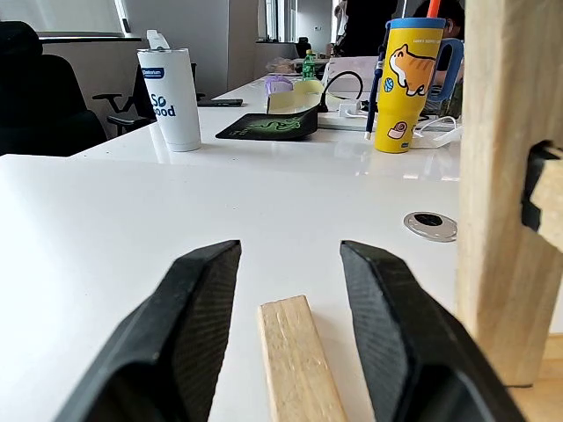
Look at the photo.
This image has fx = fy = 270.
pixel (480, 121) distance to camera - 91 millimetres
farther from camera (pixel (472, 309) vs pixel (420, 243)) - pixel (420, 243)
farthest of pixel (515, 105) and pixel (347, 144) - pixel (347, 144)
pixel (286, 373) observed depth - 146 millimetres
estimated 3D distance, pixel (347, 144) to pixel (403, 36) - 201 millimetres
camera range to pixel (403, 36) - 422 millimetres
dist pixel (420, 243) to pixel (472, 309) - 164 millimetres
